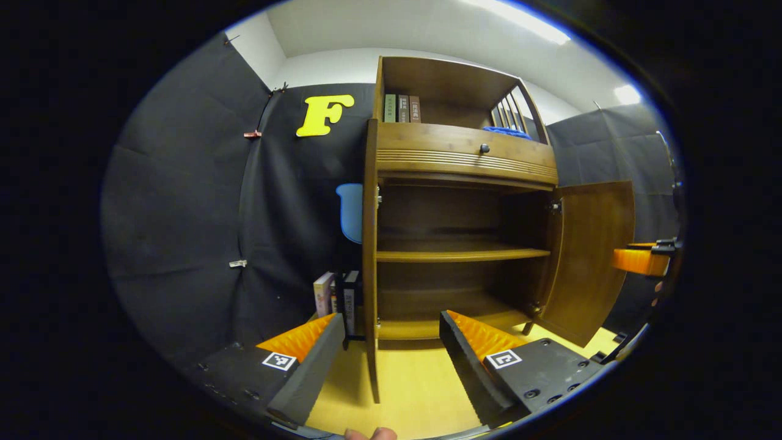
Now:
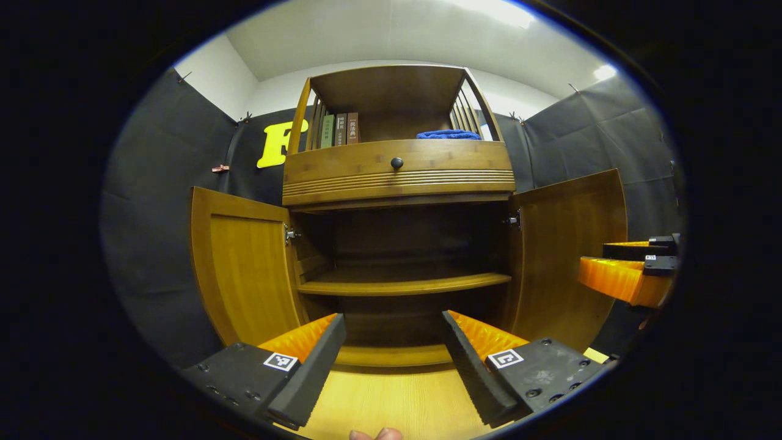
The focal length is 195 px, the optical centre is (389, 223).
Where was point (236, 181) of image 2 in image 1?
[269, 148]
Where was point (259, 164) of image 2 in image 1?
[299, 132]
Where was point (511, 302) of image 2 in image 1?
[547, 272]
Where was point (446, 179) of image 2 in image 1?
[516, 168]
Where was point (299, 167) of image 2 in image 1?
[392, 136]
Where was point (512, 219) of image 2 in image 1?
[555, 205]
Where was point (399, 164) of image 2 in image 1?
[487, 149]
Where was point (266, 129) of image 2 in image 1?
[308, 100]
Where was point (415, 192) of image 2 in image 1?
[495, 174]
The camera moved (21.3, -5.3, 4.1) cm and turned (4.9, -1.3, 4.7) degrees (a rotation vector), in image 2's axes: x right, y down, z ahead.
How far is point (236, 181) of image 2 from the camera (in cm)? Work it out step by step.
In image 1: (269, 148)
Lens distortion: too large to triangulate
Estimated depth ≈ 81.3 cm
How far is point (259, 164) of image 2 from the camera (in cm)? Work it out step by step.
In image 1: (299, 132)
Lens distortion: too large to triangulate
Estimated depth ≈ 83.8 cm
